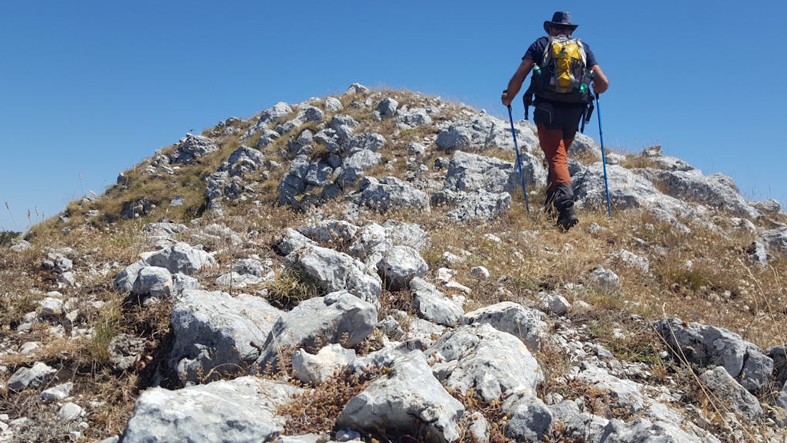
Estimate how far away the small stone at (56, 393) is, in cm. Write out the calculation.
Edge pixels: (40, 398), (73, 387)
Actual span: about 23.9 cm
Span in pixels = sqrt((73 - 40)^2 + (398 - 387)^2) = 35 px
Focal length: about 520 px
Distance = focal length * actual span / span in pixels = 520 * 23.9 / 35 = 355.1 cm
